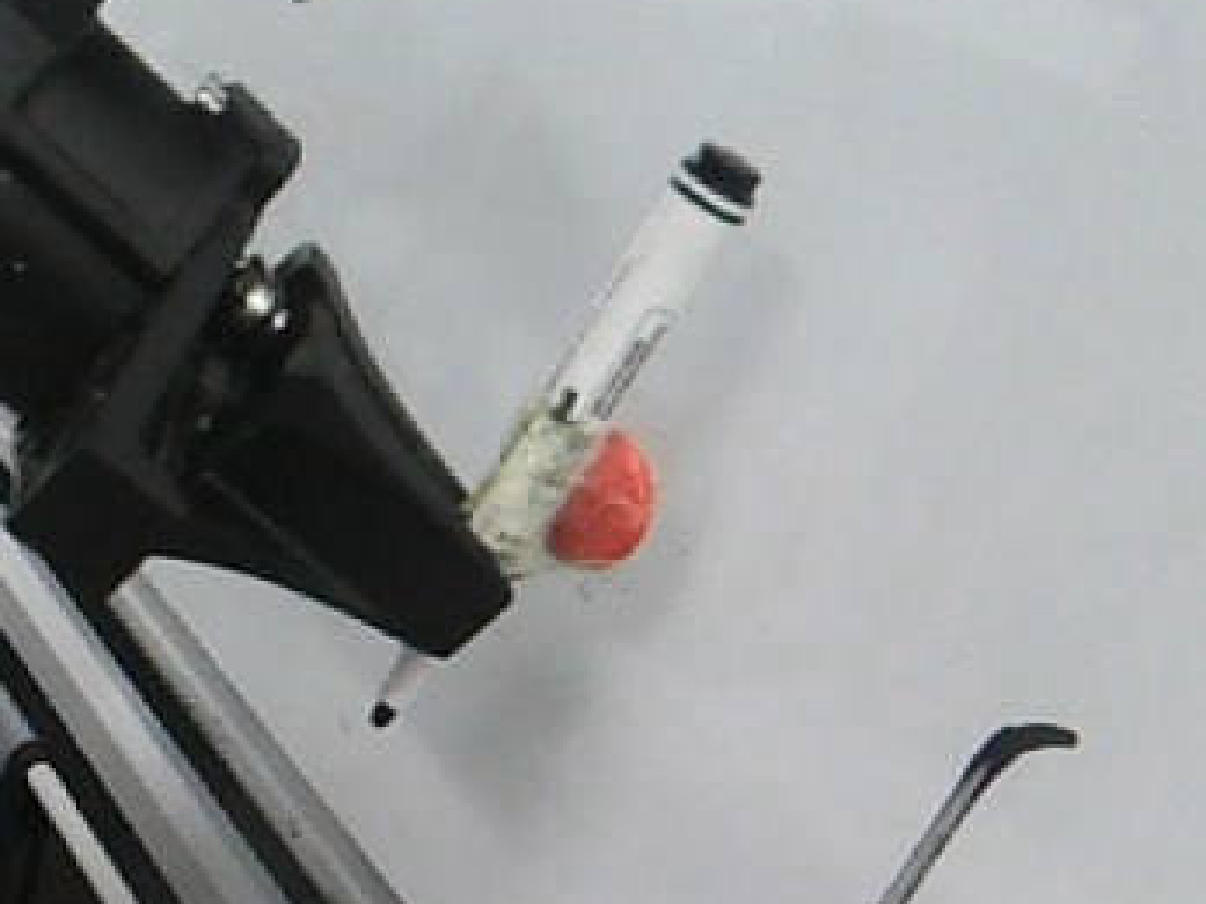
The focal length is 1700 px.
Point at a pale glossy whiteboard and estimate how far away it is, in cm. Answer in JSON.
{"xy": [1113, 391], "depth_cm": 27.6}
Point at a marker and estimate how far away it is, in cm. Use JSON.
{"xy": [564, 502], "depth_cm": 32.1}
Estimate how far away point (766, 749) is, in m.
0.338
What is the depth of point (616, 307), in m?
0.302
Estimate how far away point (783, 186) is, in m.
0.327
